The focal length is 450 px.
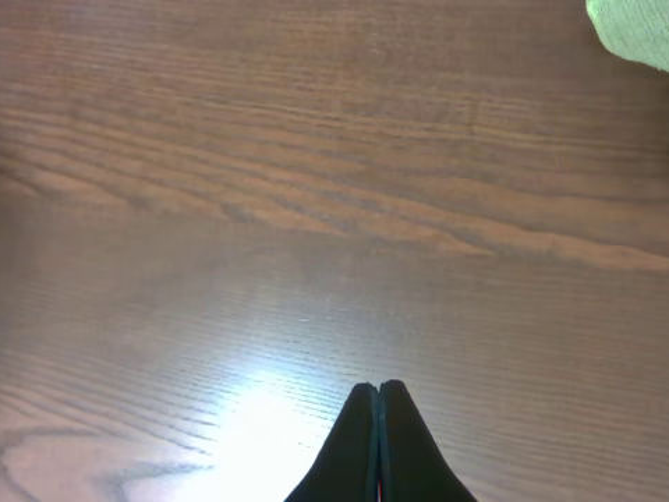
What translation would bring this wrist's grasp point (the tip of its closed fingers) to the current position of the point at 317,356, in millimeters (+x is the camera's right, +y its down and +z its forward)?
(-20, 42, 239)

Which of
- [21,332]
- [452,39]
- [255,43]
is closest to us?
[452,39]

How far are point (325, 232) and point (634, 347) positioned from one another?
0.226 meters

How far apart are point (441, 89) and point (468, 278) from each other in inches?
5.42

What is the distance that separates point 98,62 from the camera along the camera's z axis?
39.0 cm

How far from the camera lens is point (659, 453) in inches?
10.86

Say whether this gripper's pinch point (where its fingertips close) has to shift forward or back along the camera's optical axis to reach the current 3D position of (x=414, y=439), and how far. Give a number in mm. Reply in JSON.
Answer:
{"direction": "back", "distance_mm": 28}

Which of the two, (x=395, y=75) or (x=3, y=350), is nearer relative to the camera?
(x=395, y=75)

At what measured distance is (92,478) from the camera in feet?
1.216

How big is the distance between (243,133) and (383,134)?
0.110 meters

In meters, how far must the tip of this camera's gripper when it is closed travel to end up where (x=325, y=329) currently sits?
0.240

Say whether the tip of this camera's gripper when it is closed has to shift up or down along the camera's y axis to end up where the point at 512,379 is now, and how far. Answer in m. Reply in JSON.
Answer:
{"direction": "down", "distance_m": 0.054}

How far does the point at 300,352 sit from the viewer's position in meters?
0.336

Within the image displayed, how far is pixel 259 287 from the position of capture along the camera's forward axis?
0.346 metres

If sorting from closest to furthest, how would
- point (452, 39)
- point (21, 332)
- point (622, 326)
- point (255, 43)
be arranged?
point (622, 326) < point (452, 39) < point (255, 43) < point (21, 332)

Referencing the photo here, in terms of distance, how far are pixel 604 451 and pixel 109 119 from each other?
0.446m

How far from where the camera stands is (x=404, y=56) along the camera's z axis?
1.082 ft

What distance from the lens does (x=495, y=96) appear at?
1.026 ft

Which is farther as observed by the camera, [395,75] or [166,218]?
[166,218]

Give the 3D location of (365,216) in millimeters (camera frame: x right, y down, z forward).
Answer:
(24, -25, 330)

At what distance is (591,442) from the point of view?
28.6 cm

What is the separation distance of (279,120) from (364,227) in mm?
107

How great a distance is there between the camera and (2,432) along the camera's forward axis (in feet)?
1.287

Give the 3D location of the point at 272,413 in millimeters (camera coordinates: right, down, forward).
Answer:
(-45, 120, 339)

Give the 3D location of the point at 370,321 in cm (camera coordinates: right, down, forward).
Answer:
(2.6, 5.1, 32.5)

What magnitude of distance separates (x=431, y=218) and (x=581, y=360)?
14.0cm

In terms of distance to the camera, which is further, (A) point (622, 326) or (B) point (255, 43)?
(B) point (255, 43)
